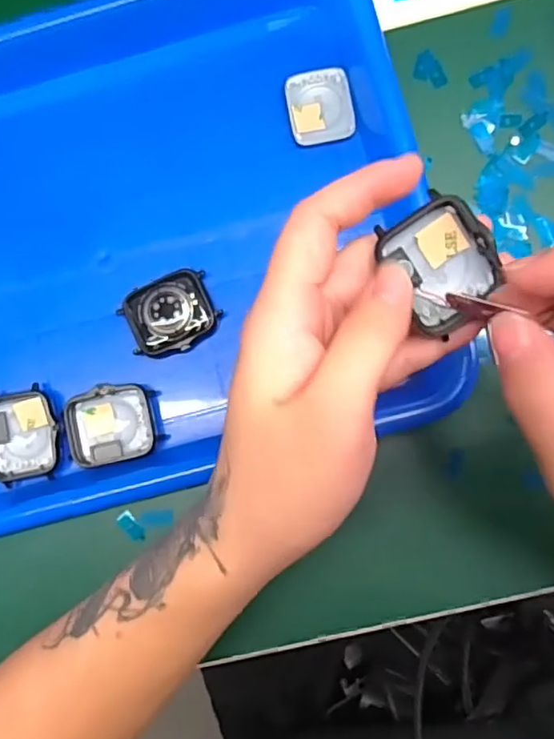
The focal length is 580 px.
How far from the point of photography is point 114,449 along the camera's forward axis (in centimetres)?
29.5

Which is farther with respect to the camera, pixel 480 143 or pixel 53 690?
pixel 480 143

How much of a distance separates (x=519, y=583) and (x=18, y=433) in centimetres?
26.6

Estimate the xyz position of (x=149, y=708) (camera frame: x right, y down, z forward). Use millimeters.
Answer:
(-53, 140, 238)

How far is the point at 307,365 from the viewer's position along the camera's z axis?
0.612 feet

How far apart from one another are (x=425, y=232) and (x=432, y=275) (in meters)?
0.02

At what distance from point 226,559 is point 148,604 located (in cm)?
3.6

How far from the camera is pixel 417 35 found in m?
0.31

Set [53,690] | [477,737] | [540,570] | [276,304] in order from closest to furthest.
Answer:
[276,304], [53,690], [540,570], [477,737]

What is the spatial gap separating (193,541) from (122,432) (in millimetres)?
111

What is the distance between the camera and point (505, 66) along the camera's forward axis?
0.998ft

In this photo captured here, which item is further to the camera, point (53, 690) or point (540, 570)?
point (540, 570)

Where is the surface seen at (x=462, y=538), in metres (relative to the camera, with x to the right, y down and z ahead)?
(0.094, 0.086, 0.295)

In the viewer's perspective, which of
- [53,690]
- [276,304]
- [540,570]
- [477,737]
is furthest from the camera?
[477,737]

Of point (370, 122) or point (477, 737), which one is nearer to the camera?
point (370, 122)

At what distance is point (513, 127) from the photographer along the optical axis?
30.3cm

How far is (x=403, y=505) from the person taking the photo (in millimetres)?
302

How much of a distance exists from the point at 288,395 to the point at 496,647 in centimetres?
30.0

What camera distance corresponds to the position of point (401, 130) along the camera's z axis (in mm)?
280

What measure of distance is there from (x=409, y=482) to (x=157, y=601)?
0.15 metres

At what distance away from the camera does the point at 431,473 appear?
0.30 meters

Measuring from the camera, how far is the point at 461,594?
295mm

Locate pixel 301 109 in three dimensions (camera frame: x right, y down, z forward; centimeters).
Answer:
(1.3, -13.7, 30.4)
